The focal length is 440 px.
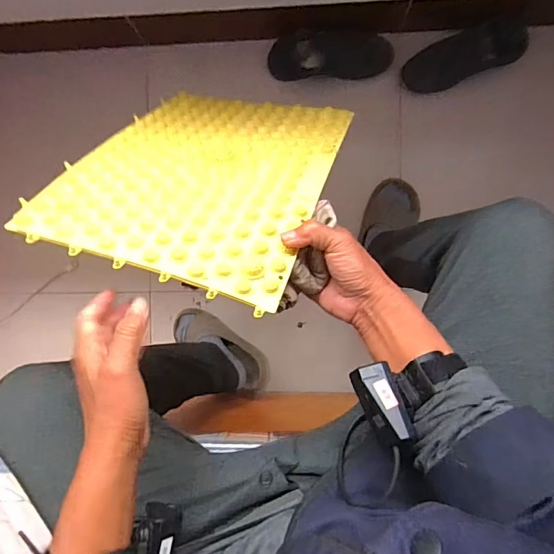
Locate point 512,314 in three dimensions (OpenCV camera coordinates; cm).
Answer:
(24.4, 3.8, 46.0)

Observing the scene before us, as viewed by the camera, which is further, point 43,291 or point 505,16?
point 43,291

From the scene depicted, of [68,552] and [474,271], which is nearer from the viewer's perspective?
[68,552]

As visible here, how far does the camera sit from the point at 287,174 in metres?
0.513

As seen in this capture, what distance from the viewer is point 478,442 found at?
1.135ft

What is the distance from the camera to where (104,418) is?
14.05 inches

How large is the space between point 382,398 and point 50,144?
1195mm

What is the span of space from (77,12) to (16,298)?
0.730 meters

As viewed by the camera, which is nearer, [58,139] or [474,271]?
[474,271]

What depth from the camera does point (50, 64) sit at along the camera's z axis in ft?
3.826

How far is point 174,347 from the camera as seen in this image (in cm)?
77.7

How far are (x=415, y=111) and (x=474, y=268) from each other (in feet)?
2.156

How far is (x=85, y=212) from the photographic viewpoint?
0.453m

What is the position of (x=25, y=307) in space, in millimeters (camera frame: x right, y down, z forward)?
(-629, 75, 1107)

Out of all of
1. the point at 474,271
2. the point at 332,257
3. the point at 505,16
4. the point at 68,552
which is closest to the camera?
the point at 68,552

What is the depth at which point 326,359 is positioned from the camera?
40.38 inches

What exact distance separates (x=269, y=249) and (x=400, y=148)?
72.6 centimetres

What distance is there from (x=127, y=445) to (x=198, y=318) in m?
0.686

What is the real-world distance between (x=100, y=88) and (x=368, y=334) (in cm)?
117.6

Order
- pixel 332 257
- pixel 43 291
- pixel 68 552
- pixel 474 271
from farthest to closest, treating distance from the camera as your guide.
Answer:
pixel 43 291 > pixel 474 271 > pixel 332 257 > pixel 68 552

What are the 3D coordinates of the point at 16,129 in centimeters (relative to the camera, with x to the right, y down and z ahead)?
(-67.8, -38.3, 115.3)

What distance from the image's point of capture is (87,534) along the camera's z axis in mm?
334

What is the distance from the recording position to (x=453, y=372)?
1.245ft
